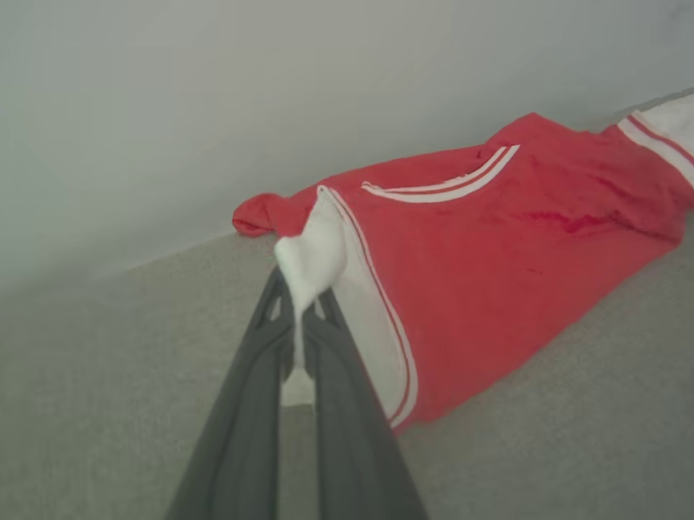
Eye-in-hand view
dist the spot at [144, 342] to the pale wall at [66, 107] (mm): 261
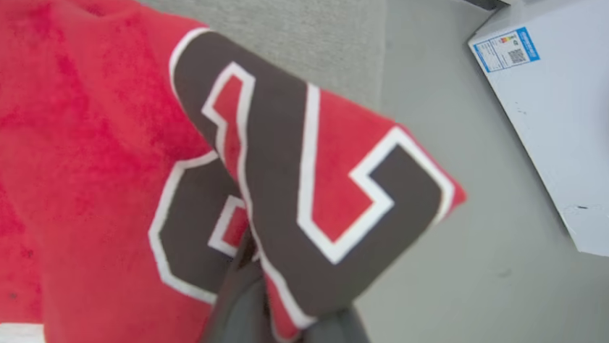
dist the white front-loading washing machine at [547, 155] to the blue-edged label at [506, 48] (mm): 274
